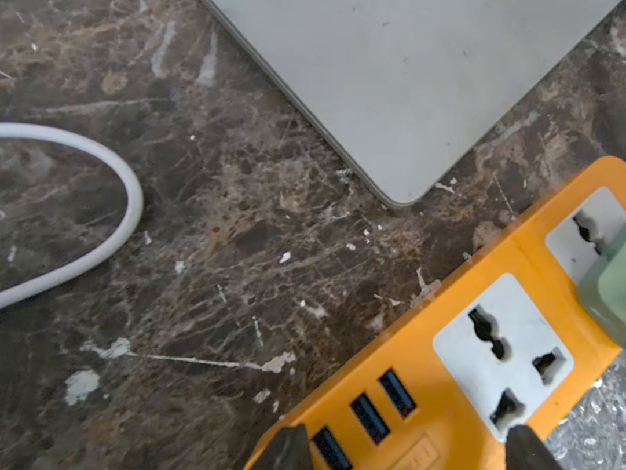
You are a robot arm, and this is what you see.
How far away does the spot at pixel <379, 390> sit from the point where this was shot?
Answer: 10.6 cm
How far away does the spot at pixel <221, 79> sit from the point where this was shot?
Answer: 16.3 cm
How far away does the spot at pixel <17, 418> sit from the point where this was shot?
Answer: 13.3 cm
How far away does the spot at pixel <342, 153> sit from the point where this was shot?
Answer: 14.8 cm
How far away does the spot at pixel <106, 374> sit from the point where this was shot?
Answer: 13.6 cm
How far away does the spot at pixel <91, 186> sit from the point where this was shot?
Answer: 15.0 cm
